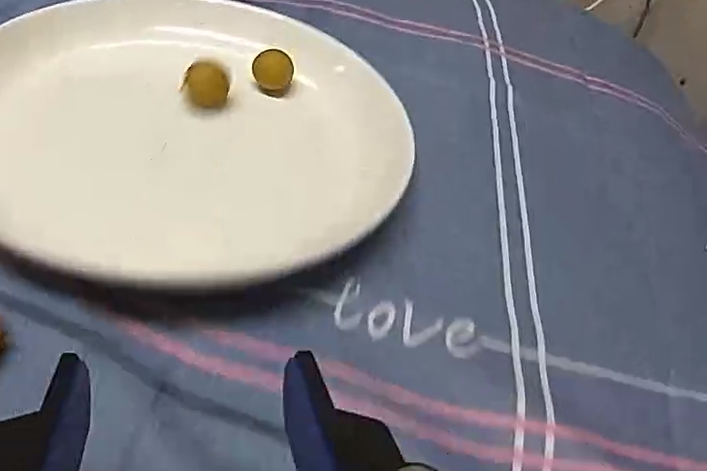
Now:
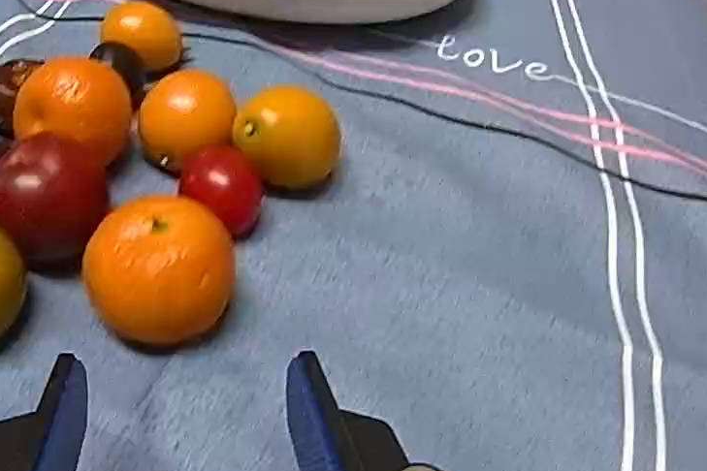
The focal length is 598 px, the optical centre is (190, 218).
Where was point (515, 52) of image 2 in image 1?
[436, 303]
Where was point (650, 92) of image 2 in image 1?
[599, 347]
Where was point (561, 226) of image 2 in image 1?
out of view
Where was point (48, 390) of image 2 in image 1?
on the gripper
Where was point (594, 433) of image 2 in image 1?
out of view
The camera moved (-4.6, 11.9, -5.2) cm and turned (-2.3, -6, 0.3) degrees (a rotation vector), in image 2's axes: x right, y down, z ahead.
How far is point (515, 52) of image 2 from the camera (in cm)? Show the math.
Match in image 1: (436, 303)
Lens distortion: too large to triangulate
Depth by eye ≈ 28.8 cm
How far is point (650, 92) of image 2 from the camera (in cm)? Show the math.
Match in image 1: (599, 347)
Lens distortion: too large to triangulate
Depth by eye ≈ 26.0 cm
